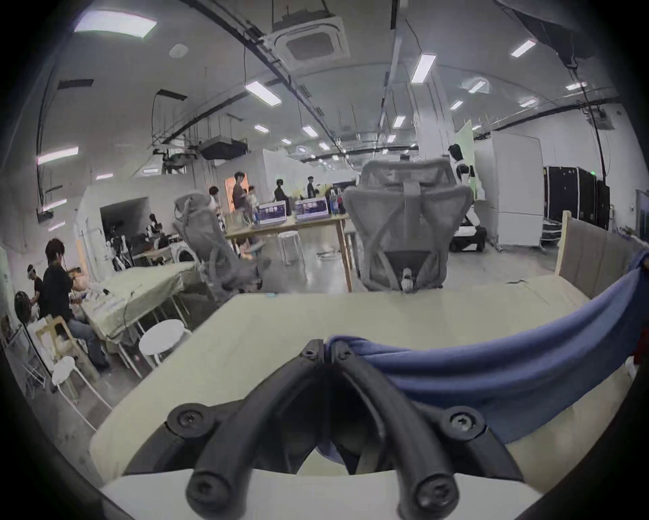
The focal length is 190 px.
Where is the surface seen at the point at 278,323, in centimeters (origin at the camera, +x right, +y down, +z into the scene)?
(-19.1, 25.7, 74.7)

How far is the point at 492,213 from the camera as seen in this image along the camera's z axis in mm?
2220

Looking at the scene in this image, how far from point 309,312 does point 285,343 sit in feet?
0.646

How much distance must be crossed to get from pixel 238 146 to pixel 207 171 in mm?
1617

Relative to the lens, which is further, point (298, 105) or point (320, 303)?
point (298, 105)

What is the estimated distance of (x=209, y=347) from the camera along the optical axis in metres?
0.621

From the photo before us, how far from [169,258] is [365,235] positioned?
266.6 cm

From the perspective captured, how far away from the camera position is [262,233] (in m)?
1.724

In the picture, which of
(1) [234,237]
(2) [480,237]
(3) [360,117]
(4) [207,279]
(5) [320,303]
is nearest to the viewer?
(5) [320,303]

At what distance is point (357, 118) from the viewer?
597.0 cm

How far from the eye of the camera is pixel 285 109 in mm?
5096

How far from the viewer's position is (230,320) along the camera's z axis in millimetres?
796

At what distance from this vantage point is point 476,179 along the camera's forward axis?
7.981 ft

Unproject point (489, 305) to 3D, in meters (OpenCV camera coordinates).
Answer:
(0.681, 0.185, 0.589)

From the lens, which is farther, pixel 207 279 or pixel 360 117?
pixel 360 117

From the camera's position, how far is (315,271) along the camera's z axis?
2.561m

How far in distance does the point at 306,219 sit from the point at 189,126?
16.539 ft

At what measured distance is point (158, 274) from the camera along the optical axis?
1.411 metres

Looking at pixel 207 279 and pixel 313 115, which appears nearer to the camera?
pixel 207 279

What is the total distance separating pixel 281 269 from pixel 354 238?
1.930 meters

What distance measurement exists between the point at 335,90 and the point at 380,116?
200.7 centimetres

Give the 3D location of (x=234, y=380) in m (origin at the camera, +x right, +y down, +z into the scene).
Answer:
(-0.275, 0.363, 0.472)

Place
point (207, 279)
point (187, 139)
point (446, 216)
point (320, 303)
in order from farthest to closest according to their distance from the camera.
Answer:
point (187, 139) → point (207, 279) → point (320, 303) → point (446, 216)
